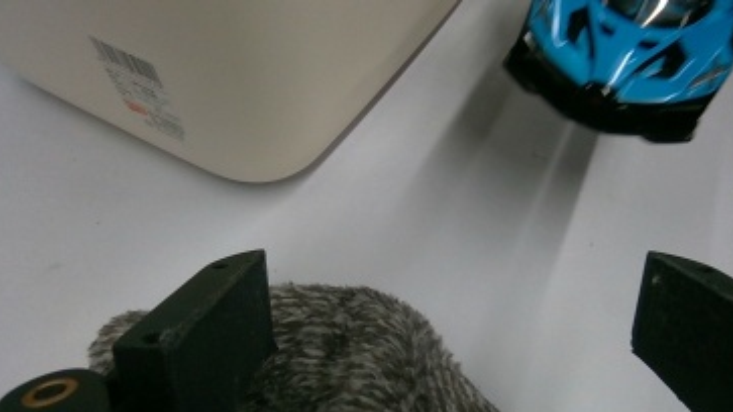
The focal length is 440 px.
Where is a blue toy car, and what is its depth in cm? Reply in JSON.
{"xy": [626, 61], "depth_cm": 14.3}
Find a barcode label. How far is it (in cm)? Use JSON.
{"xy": [112, 55], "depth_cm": 13.9}
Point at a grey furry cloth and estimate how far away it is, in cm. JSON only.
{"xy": [364, 410], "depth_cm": 9.4}
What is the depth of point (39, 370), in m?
0.145
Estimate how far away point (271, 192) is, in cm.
19.3
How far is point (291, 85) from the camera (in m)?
0.145
